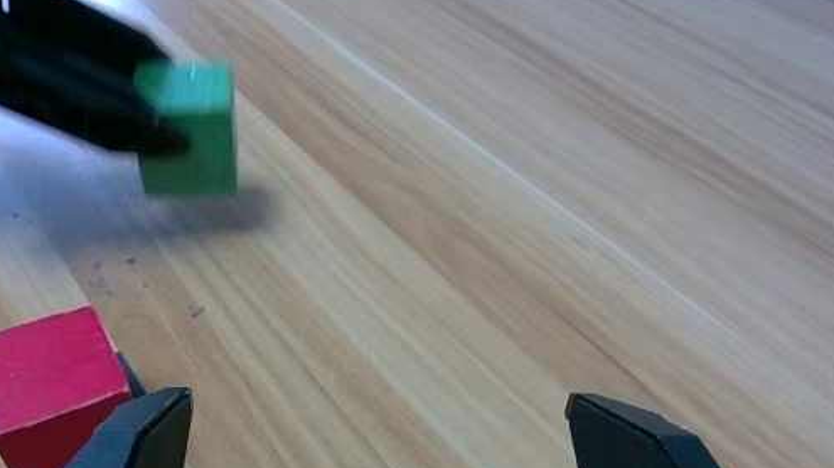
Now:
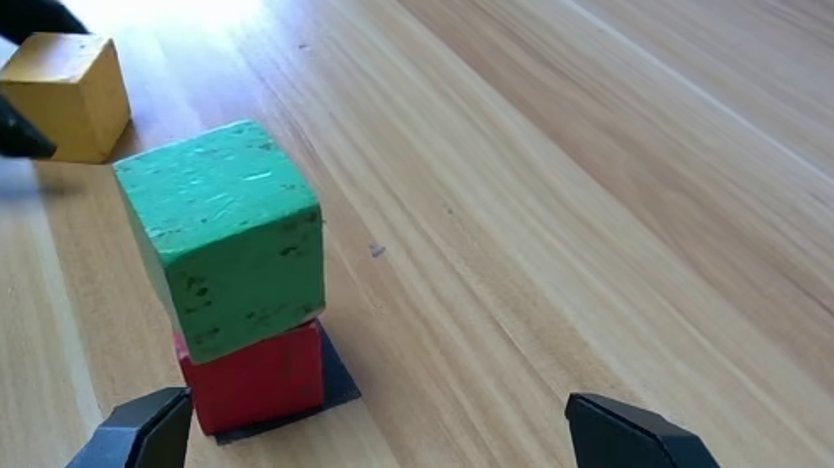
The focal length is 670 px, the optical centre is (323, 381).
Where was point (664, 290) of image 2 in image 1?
[456, 331]
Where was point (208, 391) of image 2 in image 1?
[21, 465]
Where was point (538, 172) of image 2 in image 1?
[344, 228]
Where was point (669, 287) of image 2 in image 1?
[461, 328]
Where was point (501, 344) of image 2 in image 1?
[314, 392]
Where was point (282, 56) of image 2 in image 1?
hidden
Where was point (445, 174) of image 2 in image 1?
[260, 233]
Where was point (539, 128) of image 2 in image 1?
[345, 187]
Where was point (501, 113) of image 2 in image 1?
[310, 174]
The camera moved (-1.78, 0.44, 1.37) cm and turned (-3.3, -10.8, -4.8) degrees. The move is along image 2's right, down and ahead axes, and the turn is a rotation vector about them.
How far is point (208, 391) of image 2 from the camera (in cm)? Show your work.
In image 1: (21, 465)
Lens distortion: small
Without the rotation = (21, 465) rotated by (3.3, 10.8, 4.8) degrees = (160, 403)
Parallax in x = 160 - 208 = -48 px
Pixels from centre = 160 - 323 = -163 px
Depth = (focal length * move right - pixels from centre * move ahead) / parallax = (670 * (-1.78) - (-163) * 1.37) / (-48) = (-1192.6 - (-223.31)) / (-48) = -969.29 / (-48) = 20.2 cm
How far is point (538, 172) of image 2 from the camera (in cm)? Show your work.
In image 1: (344, 228)
Lens distortion: small
Without the rotation = (344, 228) rotated by (3.3, 10.8, 4.8) degrees = (489, 190)
Parallax in x = 489 - 538 = -49 px
Pixels from centre = 489 - 323 = 166 px
Depth = (focal length * move right - pixels from centre * move ahead) / parallax = (670 * (-1.78) - 166 * 1.37) / (-49) = (-1192.6 - 227.42) / (-49) = -1420.02 / (-49) = 29.0 cm
